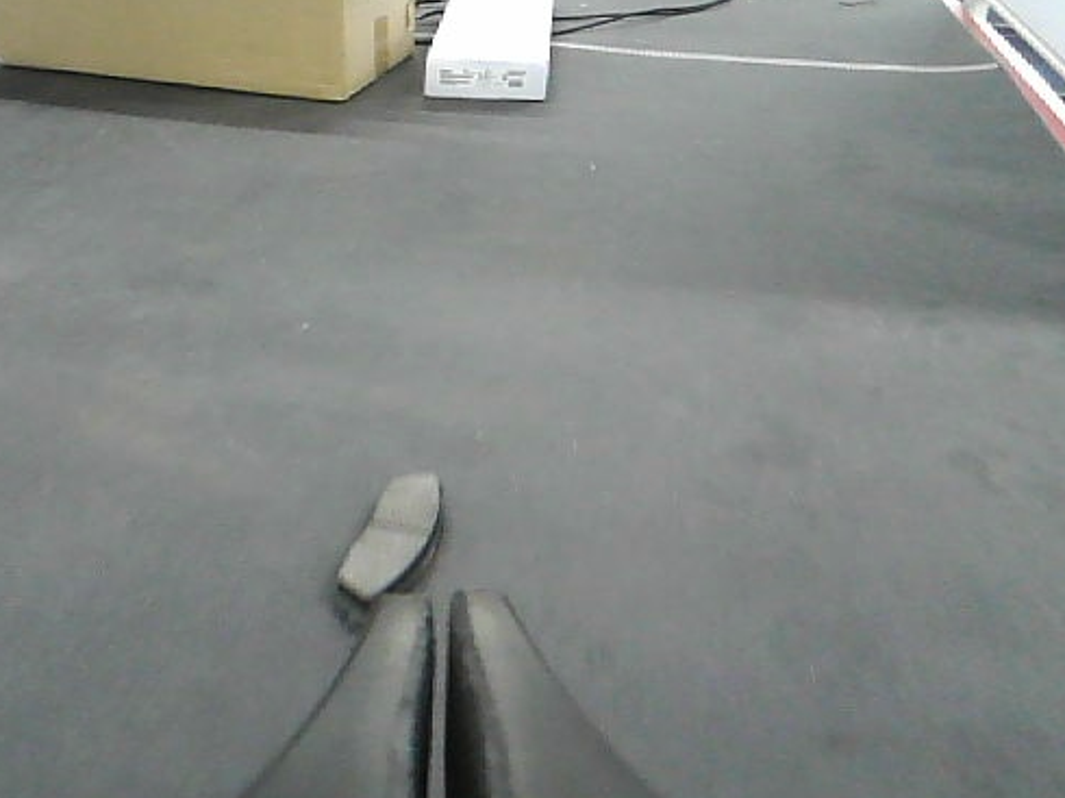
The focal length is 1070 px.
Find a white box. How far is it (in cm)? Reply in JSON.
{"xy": [490, 53], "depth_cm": 122.3}
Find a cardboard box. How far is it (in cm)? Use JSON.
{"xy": [277, 5], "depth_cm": 116.8}
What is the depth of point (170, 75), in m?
1.250
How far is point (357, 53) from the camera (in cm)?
121.1
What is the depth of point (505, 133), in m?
1.123
